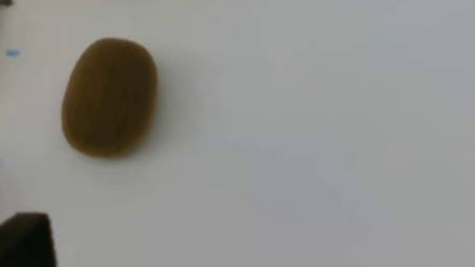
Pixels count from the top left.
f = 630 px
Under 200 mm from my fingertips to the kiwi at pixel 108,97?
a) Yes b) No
b) No
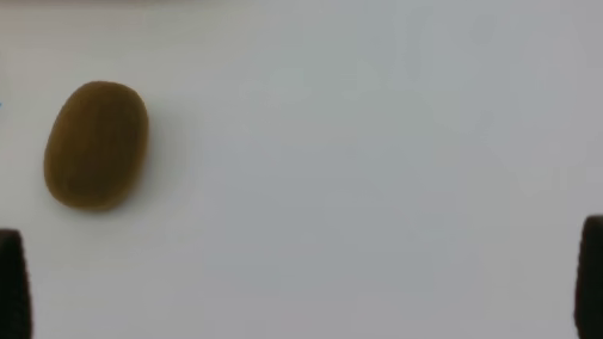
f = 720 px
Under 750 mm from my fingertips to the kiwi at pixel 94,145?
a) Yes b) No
a) Yes
